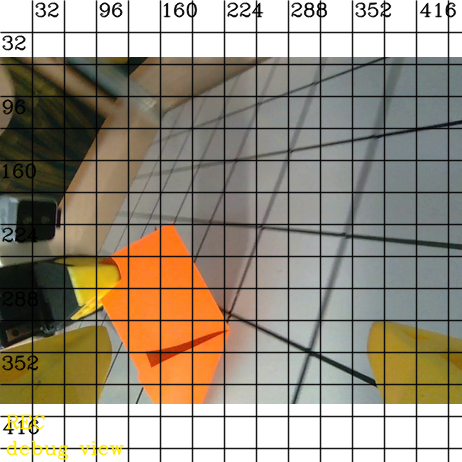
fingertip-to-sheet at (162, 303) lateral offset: left by 0.061 m
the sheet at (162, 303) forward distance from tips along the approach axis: 0.124 m
